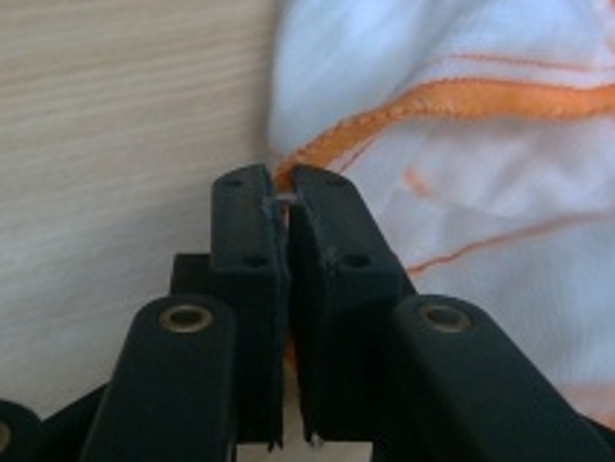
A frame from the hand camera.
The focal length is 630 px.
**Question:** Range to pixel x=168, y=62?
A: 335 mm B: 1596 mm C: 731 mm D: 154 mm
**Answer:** D

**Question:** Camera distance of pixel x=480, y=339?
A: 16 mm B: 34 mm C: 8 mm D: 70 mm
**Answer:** D

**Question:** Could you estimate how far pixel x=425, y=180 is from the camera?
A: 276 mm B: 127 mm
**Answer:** B

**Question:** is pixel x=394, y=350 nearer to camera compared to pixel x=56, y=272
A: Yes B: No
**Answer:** A

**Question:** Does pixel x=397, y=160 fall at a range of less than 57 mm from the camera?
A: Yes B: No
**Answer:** B

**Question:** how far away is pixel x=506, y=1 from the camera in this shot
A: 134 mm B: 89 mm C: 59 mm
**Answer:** A

